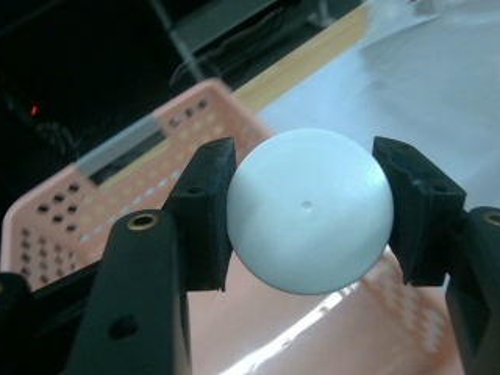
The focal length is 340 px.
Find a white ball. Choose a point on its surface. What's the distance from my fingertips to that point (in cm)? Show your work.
Where the fingertips would meet: pixel (301, 173), depth ≈ 10.8 cm
White ball: pixel (310, 207), depth ≈ 9.0 cm
Ahead = object depth - fingertip depth = 9.0 - 10.8 = -1.8 cm
Right of the fingertips ≈ 0.1 cm
Down from the fingertips ≈ 1.0 cm
Distance = sqrt(ahead^2 + right^2 + down^2) = sqrt((-1.8)^2 + 0.1^2 + 1.0^2) = 2.1 cm
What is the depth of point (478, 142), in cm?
27.4
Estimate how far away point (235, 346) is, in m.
0.233
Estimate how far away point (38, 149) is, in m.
1.281
